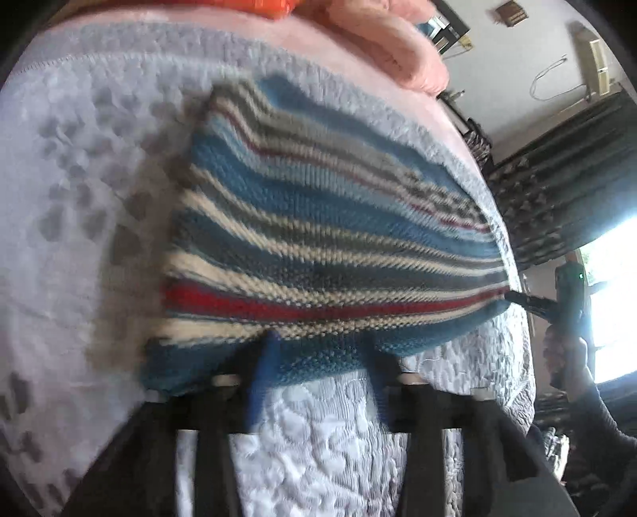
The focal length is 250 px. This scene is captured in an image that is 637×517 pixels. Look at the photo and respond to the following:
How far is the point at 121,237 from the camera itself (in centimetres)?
10.8

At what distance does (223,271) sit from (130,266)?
5.9cm

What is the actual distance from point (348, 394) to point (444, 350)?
0.477 ft

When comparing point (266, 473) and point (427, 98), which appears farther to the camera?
point (427, 98)

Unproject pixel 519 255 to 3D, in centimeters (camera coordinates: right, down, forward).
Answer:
(192.2, -13.7, 174.5)

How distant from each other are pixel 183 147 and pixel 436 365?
12.26 inches

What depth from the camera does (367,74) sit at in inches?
18.02

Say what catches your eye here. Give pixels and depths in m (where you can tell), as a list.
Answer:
- striped knit sweater [318,246]: 0.163 m
- pink pillow [398,51]
- grey quilted bed [79,199]
- dark curtain [557,179]

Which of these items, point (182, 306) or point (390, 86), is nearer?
point (182, 306)

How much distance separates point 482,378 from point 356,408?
271 millimetres

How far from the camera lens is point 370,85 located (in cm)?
42.2

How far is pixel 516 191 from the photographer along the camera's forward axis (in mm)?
1803

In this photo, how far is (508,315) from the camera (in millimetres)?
459

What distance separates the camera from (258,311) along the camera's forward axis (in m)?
0.12

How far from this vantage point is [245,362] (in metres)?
0.09

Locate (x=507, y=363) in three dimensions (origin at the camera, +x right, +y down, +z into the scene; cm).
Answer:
(41.2, 20.4, 38.6)

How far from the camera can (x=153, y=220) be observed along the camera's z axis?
0.404 ft

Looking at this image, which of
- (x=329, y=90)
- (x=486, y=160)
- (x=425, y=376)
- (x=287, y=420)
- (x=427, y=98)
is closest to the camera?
(x=287, y=420)
